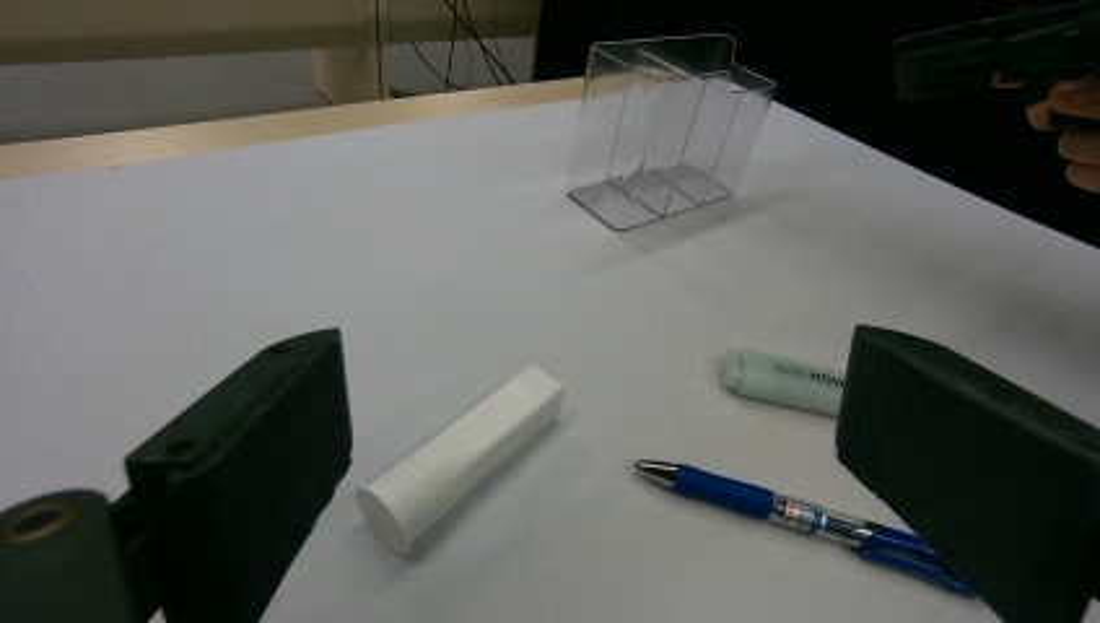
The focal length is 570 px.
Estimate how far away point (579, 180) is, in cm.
38.2
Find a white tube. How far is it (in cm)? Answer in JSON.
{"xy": [426, 484], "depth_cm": 19.2}
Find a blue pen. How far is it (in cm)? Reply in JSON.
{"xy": [888, 546], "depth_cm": 21.5}
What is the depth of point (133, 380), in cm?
23.4
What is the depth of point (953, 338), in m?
0.336
